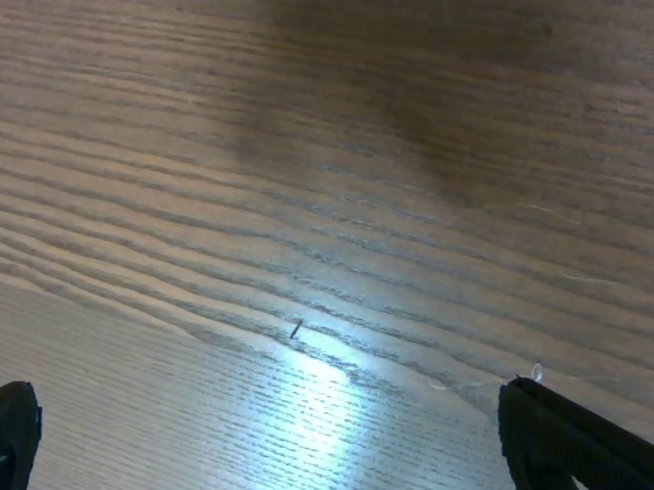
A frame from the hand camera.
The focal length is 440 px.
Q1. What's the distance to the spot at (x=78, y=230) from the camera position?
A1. 21 centimetres

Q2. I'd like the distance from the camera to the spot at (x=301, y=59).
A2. 18 centimetres

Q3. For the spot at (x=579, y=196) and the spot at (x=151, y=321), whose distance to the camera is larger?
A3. The spot at (x=151, y=321)

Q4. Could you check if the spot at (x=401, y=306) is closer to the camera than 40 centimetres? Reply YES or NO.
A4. YES

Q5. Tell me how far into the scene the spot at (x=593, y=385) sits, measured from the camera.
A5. 19 centimetres

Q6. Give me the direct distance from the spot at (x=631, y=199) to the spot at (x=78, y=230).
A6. 24 centimetres

